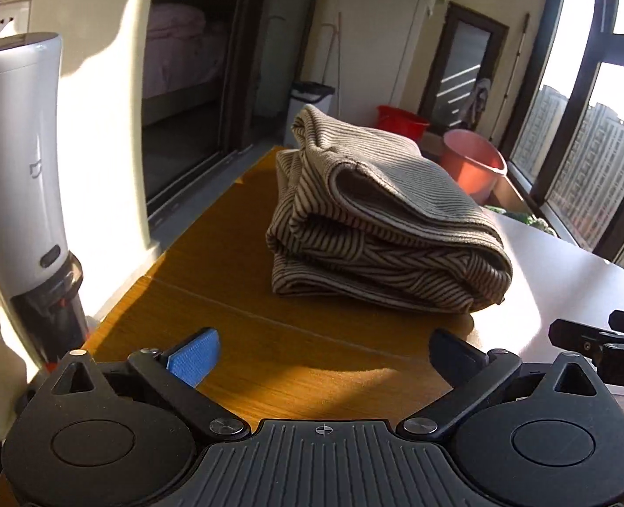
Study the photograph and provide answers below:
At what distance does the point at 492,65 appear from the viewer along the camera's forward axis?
160.1 cm

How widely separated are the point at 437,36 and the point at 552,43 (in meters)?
0.741

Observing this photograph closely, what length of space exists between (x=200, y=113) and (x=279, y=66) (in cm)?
59.8

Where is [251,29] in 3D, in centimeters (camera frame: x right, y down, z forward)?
(-26.5, -95.4, 115.1)

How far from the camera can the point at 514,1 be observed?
4.257 ft

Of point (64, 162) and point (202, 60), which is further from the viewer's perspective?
point (202, 60)

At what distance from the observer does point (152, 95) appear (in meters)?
1.476

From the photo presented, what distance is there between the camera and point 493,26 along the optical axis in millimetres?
1446

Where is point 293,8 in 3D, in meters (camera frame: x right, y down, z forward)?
(-0.128, -1.520, 1.620)

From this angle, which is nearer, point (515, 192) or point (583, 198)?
point (583, 198)

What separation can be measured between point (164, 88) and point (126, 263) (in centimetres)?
130.0

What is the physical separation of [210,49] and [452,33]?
148.2cm

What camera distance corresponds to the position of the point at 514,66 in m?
1.556

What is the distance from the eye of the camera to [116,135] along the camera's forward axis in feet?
1.932

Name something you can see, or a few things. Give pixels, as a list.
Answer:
- white appliance (15, 159)
- striped beige-and-brown garment (383, 229)
- wooden table (243, 269)

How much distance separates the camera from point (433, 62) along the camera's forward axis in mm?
1703

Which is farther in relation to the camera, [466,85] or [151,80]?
[466,85]

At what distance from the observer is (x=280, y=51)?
71.40 inches
